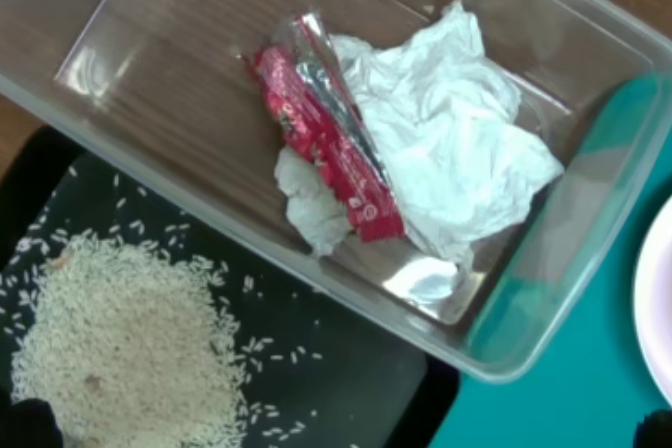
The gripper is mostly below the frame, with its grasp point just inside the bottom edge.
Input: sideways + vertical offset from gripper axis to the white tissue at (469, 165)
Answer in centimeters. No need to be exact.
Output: It's 7cm to the right and 5cm down.
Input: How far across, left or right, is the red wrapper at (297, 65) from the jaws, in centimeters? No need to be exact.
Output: It's 3cm to the left.
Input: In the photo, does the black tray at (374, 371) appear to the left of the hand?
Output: No
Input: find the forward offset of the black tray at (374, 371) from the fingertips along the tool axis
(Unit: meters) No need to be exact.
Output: That'd be 0.22m.
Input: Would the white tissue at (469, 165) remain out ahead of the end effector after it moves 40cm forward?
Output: No
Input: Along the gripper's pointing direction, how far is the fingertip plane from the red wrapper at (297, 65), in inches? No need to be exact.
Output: 10in forward.
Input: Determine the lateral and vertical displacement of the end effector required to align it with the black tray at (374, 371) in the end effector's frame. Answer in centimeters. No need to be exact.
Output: You'd move 1cm to the right and 17cm down.
